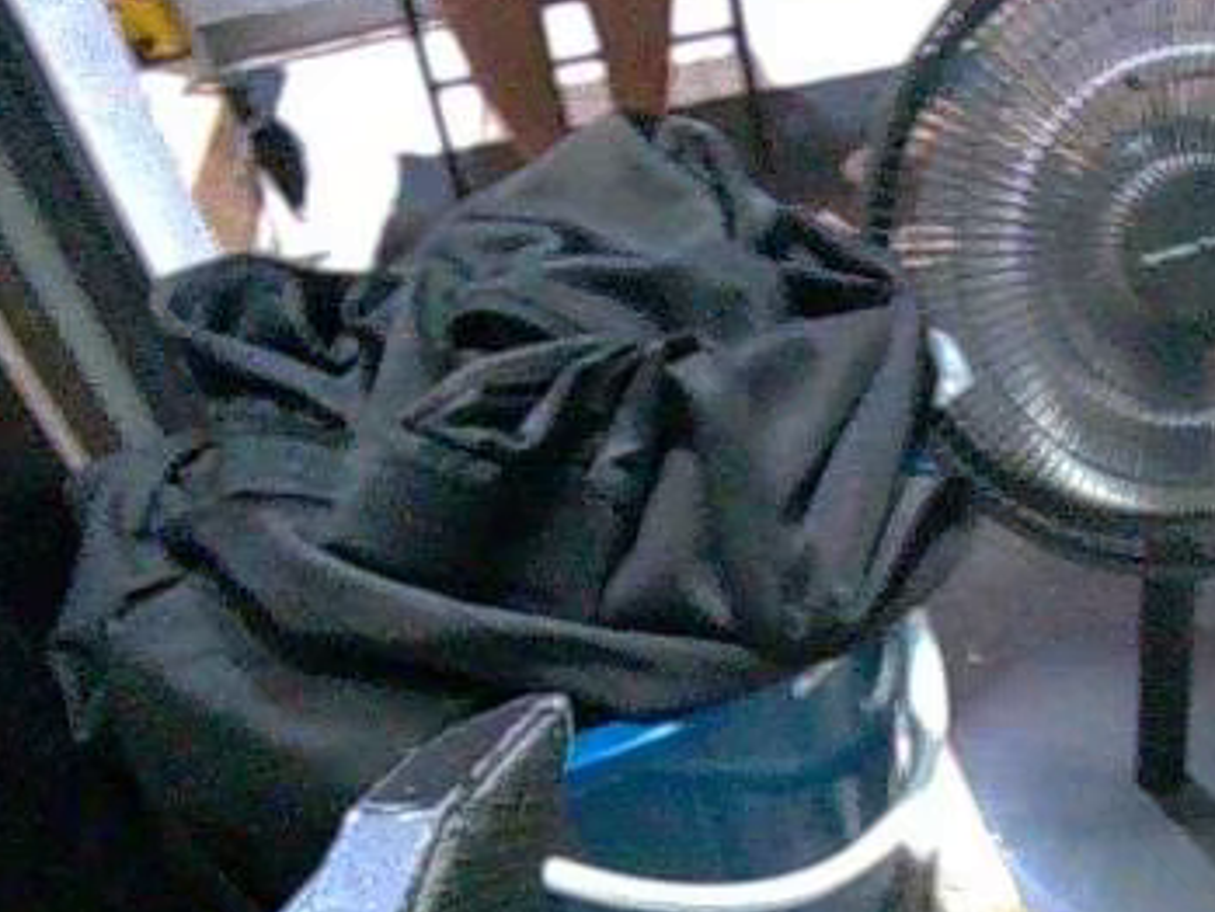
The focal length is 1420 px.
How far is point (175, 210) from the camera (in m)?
1.359
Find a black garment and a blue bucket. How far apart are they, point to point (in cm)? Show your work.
Black garment: at (583, 454), depth: about 44.9 cm
Blue bucket: at (722, 899), depth: about 46.9 cm
Difference across the image: about 15.2 cm
Depth difference = 46.9 - 44.9 = 2.0 cm
Total distance = sqrt(difference across the image^2 + depth difference^2) = sqrt(15.2^2 + 2.0^2) = 15.3 cm
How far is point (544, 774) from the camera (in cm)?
10.7
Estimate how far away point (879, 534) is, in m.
0.436
